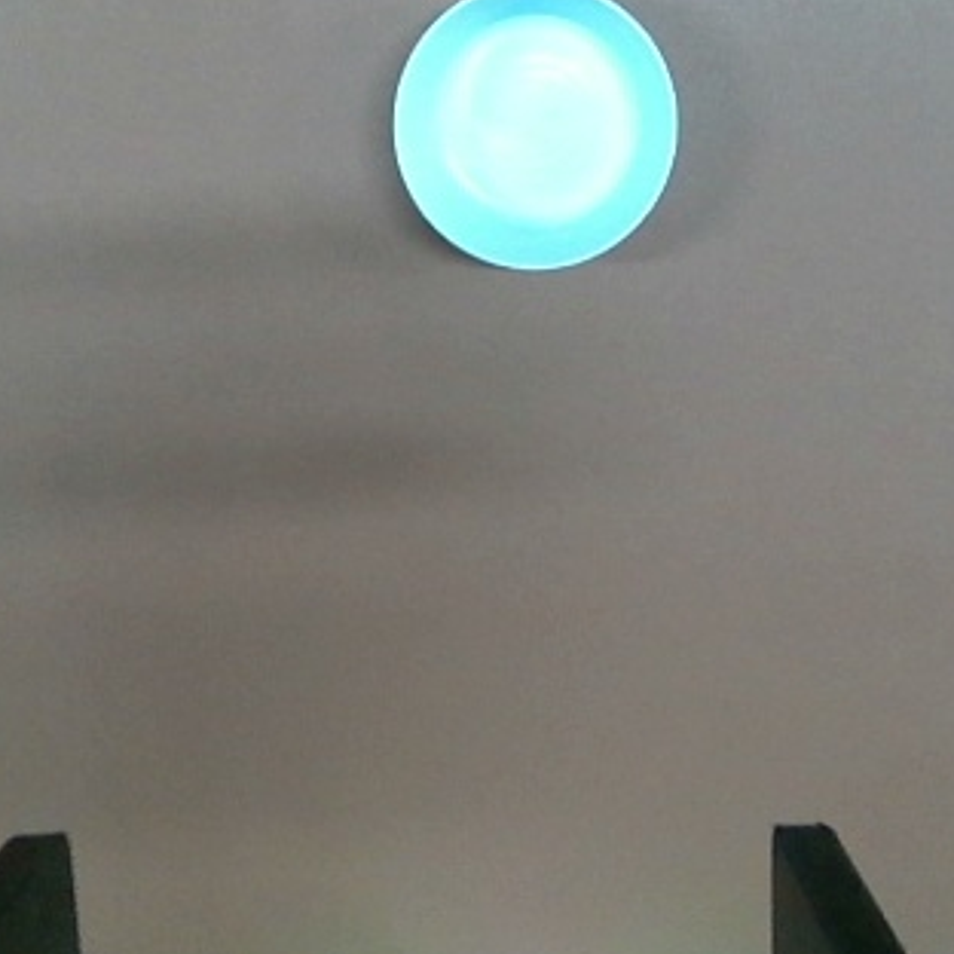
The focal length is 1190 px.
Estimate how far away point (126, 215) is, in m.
0.56
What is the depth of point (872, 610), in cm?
59.4
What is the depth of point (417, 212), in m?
0.55
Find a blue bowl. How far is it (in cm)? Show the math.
Location: (533, 105)
Opposite edges: (395, 123), (677, 123)
Size in pixels = 677 - 395 = 282 px
True size: about 12.2 cm
Distance from the camera = focal length * true size / size in pixels = 1190 * 12.2 / 282 = 51.5 cm
